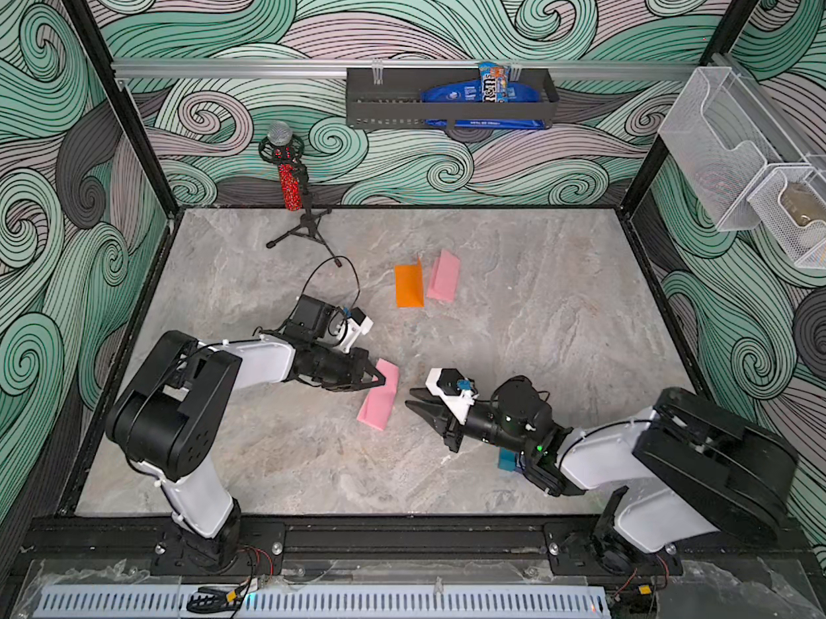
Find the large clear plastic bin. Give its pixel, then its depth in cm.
(720, 142), 80.1 cm
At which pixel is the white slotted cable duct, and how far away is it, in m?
(268, 600), 0.711 m
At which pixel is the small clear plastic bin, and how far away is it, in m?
(806, 218), 0.671 m
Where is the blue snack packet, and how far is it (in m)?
(494, 86), 0.917 m
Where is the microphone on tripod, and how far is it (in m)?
(281, 146), 1.003 m
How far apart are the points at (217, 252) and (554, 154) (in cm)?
84.2
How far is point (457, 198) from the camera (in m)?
1.254
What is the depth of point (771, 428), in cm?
82.9
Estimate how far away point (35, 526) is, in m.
0.778
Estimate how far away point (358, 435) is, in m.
0.867
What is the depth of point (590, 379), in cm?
93.6
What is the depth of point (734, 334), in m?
0.918
